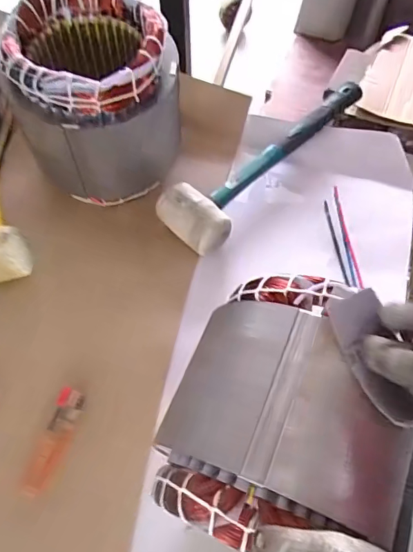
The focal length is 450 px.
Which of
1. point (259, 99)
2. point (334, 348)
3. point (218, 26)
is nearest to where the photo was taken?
point (334, 348)

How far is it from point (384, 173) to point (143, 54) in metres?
0.298

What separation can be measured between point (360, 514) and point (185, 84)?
1.481 feet

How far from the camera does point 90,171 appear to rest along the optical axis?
0.427 meters

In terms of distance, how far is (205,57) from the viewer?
189.7cm

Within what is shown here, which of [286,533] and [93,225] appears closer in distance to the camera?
[286,533]

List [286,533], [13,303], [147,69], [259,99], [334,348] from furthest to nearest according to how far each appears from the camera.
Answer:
[259,99] > [13,303] > [147,69] > [334,348] > [286,533]

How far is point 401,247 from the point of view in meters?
0.474

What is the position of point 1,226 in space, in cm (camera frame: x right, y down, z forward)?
(-19.1, -4.6, 42.6)

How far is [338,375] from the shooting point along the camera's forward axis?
24.9 centimetres

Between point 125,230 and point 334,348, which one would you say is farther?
point 125,230

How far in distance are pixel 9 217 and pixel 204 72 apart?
167.5 centimetres

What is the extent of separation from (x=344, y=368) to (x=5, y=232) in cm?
32.5

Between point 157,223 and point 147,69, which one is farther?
point 157,223

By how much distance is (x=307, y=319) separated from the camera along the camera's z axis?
0.268 meters

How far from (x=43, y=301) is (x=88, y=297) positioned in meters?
0.042

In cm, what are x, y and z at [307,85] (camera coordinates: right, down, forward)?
(34.7, -65.1, 154.8)

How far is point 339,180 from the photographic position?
0.509m

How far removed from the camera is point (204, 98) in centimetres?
51.6

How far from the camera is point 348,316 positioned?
0.258 meters

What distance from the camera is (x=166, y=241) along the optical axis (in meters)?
0.476

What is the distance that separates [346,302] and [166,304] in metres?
0.237

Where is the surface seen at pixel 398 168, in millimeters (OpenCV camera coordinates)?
(217, -121, 509)
